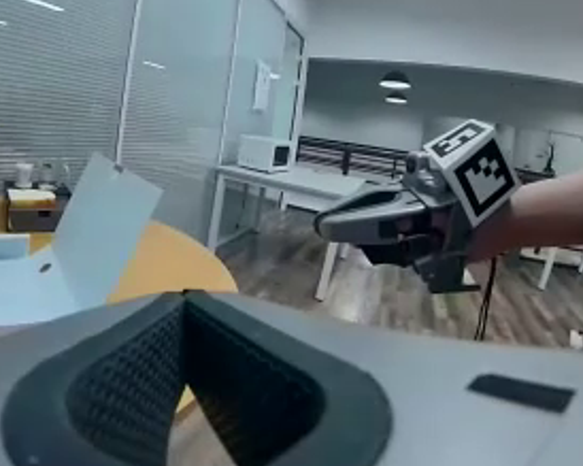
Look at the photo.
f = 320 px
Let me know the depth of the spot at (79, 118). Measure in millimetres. 1096mm
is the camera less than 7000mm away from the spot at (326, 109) yes
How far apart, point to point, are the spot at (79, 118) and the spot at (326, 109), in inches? 165.3in
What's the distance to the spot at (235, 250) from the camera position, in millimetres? 2823mm
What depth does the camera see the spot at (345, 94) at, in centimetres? 464.6cm
